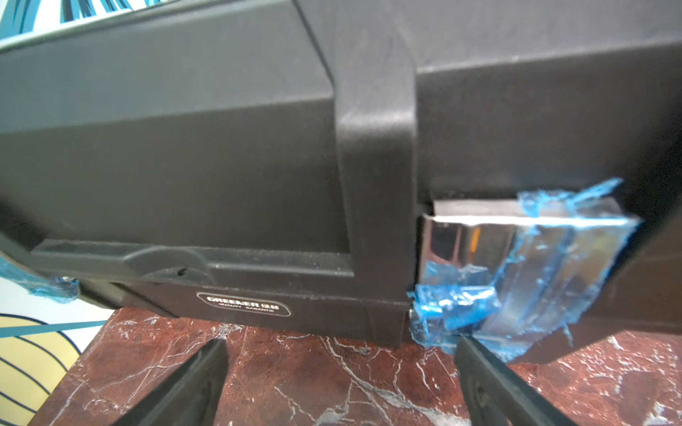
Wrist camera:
Input: Find the distance between pixel (375, 118) and the camera. Use centimetres. Roughly is fine. Reply in plain English.
Output: That's 5 centimeters.
Input: Would pixel (57, 322) be farther from the viewpoint than pixel (371, 393)? Write 1 for yes and 0 for no.
Output: 1
Input: How far back from the lens is pixel (113, 96) (centimetres)? Roughly is fine. Reply in plain English.
Output: Pixel (113, 96) sits about 7 centimeters away.
Input: Tell me if pixel (65, 66) is nearer to the camera than 5.6 centimeters. Write 1 for yes and 0 for no.
Output: 0
Input: depth from camera for pixel (314, 237)
Use centimetres. Roughly is fine. Reply in plain English.
Output: Close to 8 centimeters.
Input: Depth to pixel (248, 400), please. Use centimetres. Roughly is fine. Reply in plain English.
Output: 16 centimeters.
Input: Tell me how far it is between pixel (375, 118) and pixel (65, 66). Use centimetres. Roughly is fine. Reply in plain English.
Output: Just about 11 centimeters.
